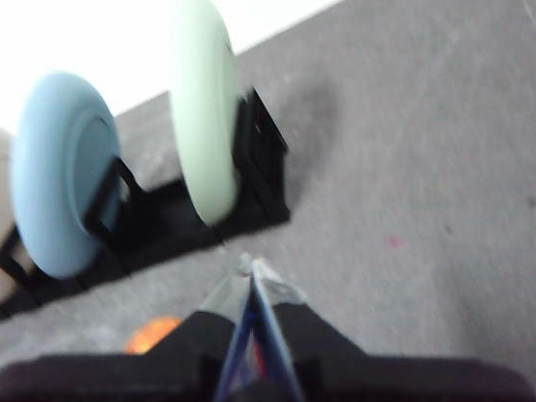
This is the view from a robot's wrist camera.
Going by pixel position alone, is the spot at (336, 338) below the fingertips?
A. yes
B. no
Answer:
A
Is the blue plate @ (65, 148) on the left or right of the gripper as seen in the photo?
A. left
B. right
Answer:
A
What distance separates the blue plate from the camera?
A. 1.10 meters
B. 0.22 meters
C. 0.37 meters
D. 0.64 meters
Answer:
C
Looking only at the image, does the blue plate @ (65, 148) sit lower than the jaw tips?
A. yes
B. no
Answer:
B
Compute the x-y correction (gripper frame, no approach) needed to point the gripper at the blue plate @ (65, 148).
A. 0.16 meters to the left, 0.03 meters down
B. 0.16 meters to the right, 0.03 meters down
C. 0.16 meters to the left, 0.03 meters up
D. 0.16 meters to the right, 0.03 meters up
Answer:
A
